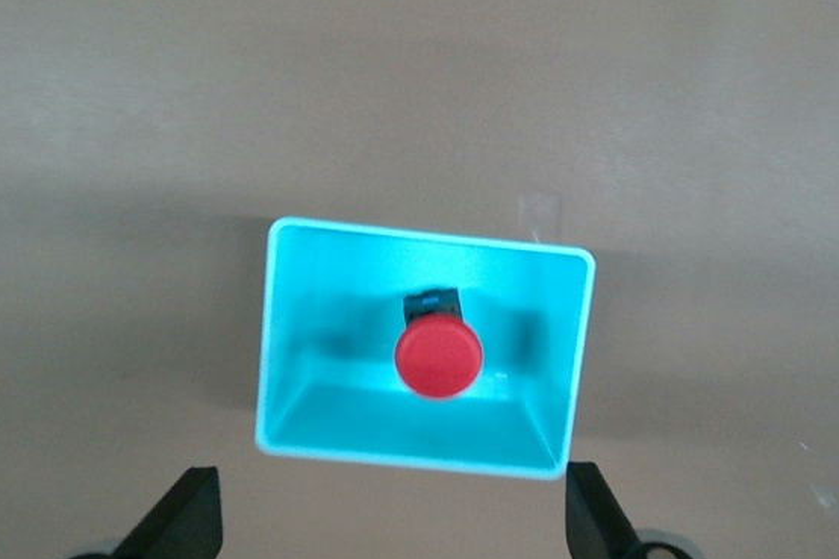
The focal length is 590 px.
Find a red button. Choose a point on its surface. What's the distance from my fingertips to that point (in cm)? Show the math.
Where the fingertips would meet: at (396, 478), depth ~ 16.4 cm
Red button: at (436, 352), depth ~ 25.2 cm
Forward = object depth - fingertip depth = 25.2 - 16.4 = 8.8 cm
Right of the fingertips ~ 1.2 cm
Down from the fingertips ~ -2.1 cm
Distance = sqrt(forward**2 + right**2 + down**2) = sqrt(8.8**2 + 1.2**2 + (-2.1)**2) = 9.1 cm
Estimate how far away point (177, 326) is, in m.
0.327
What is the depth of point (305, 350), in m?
0.316
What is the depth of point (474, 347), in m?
0.252
